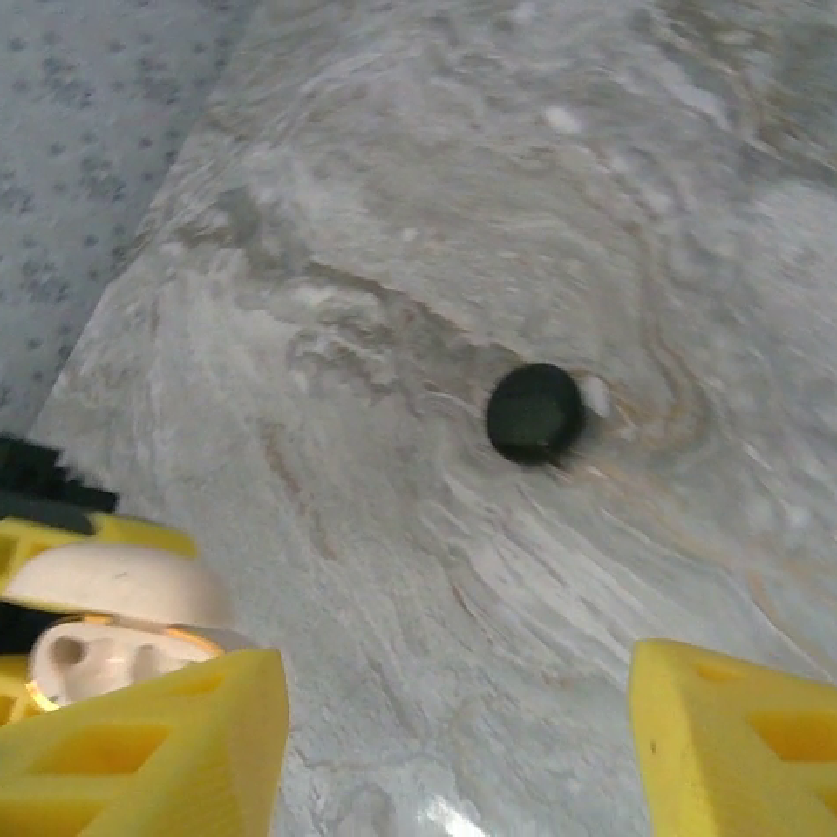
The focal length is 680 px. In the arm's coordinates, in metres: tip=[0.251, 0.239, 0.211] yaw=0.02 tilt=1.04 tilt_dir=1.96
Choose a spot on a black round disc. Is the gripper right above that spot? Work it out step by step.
Black round disc: pixel (536, 408)
Going straight down, the gripper lands at: (749, 731)
Gap right in the picture ~ -0.061 m
Gap up in the picture ~ 0.136 m
Picture right, in the arm's axes = (cos(yaw), sin(yaw)) = (cos(0.02), sin(0.02)) = (1.000, 0.020)
Picture up, in the arm's axes = (-sin(yaw), cos(yaw)) = (-0.020, 1.000)
Move = gap right * picture right + gap up * picture up = -0.061 * (1.000, 0.020) + 0.136 * (-0.020, 1.000) = (-0.064, 0.135) m
Target = tip + move = (0.251, 0.239) + (-0.064, 0.135) = (0.187, 0.374) m
Distance to move = sqrt((-0.064)**2 + 0.135**2) = 0.149 m
Lined up (within 0.02 m)? 0.149 >= 0.02, so no
